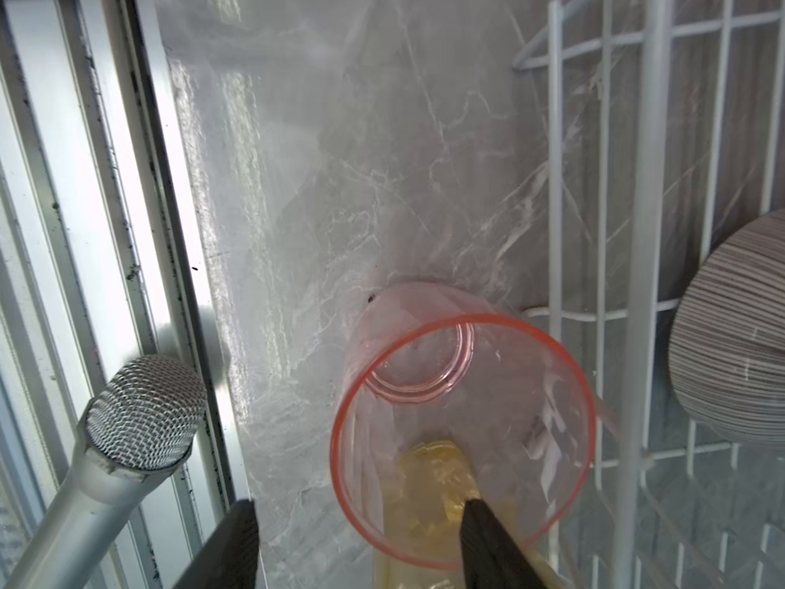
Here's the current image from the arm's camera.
**On the horizontal interval spanning the centers of the pink tumbler and the microphone, which end, left or right, is the microphone at?**
left

**Which side should I shove the microphone from, right or left, so it slides out of the frame across the closer side edge?**
right

**If a vertical line through the gripper splits the frame and I delete the piece holding the pink tumbler, is it the left or right piece that gets deleted?**
right

